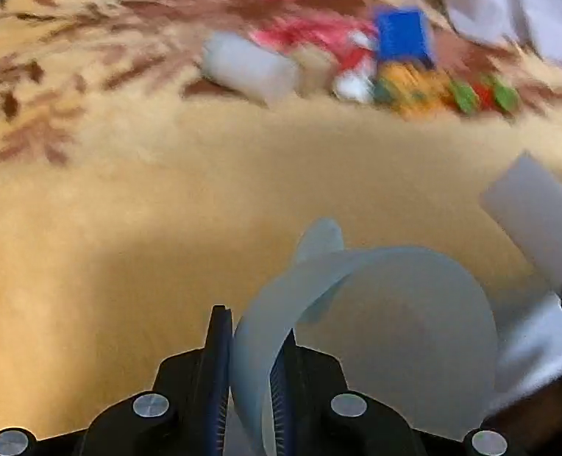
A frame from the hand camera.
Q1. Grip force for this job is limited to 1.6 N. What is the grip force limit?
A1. 1.6 N

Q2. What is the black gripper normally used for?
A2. grasping and moving objects

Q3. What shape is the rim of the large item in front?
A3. Its rim is curved and rounded.

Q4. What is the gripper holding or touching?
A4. a pale blue, cup-like object

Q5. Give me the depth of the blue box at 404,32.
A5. Approx. 361 mm

